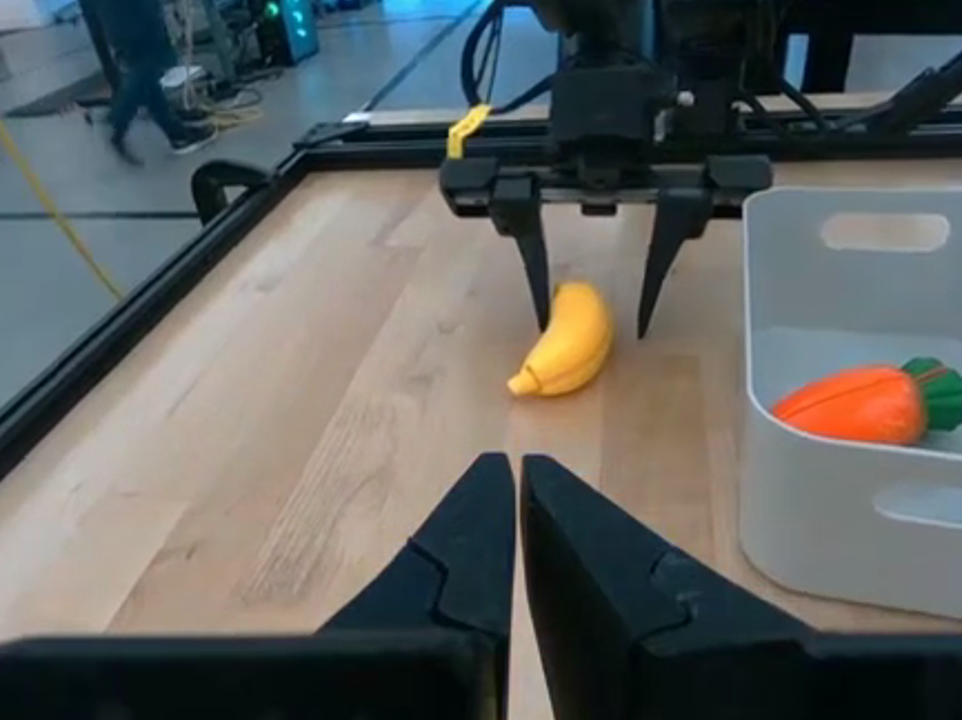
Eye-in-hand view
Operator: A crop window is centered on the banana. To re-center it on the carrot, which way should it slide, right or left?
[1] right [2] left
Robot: 1
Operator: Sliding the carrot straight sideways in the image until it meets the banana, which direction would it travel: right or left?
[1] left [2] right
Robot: 1
